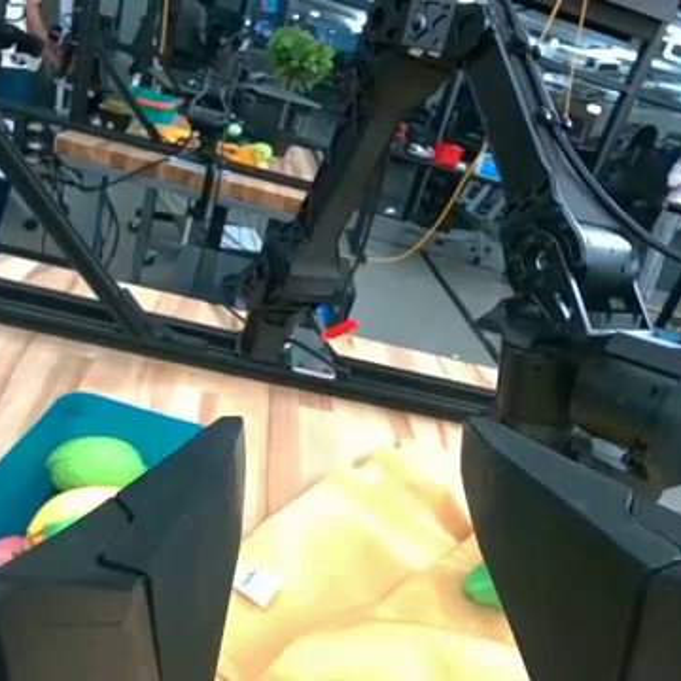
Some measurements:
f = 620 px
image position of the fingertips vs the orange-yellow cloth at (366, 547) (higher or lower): higher
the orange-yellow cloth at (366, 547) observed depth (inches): 19.0
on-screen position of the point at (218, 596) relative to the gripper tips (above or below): below
